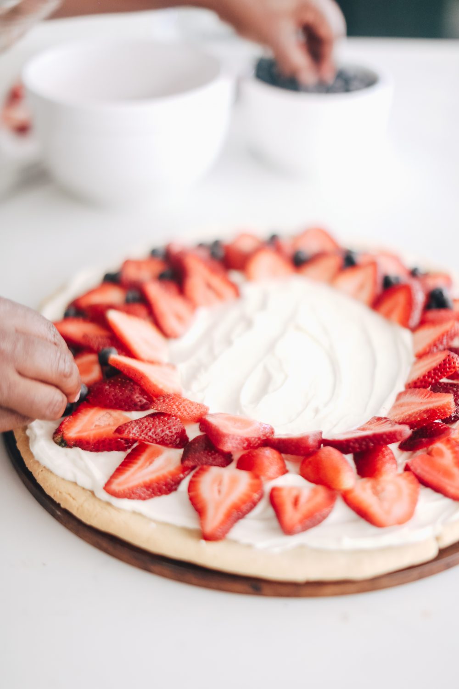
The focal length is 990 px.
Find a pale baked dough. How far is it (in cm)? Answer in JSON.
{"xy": [228, 548], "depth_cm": 55.1}
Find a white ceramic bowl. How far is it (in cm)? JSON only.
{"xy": [128, 116], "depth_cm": 79.7}
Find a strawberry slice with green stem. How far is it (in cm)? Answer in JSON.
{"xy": [369, 435], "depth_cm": 58.7}
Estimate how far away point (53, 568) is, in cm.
57.4
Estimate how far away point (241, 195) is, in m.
0.965
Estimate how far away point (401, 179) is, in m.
0.986
